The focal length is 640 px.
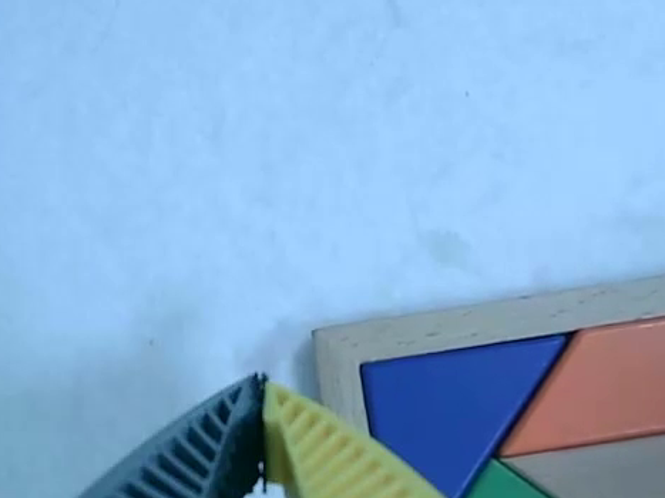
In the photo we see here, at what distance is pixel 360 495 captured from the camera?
94 millimetres

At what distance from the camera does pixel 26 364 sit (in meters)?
0.153

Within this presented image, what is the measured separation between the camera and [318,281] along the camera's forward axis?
16.1 cm

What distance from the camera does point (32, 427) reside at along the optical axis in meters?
0.149

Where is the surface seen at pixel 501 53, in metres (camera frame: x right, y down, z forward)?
(0.046, -0.053, 0.182)

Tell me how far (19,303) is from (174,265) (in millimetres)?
40

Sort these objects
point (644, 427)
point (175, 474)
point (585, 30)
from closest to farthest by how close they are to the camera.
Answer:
1. point (175, 474)
2. point (644, 427)
3. point (585, 30)

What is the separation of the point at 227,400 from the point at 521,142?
106mm

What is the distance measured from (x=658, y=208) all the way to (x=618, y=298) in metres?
0.031

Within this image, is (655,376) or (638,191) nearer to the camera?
(655,376)

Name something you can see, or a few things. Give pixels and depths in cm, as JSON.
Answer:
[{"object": "blue triangle", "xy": [452, 406], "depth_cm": 14.4}]

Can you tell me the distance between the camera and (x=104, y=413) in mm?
150

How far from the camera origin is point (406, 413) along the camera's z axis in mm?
143

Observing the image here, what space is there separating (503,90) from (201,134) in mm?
82

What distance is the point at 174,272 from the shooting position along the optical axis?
161 millimetres

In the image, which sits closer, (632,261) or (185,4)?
(632,261)

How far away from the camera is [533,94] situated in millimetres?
179

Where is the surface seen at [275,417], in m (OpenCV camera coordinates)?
(-0.010, 0.030, 0.113)
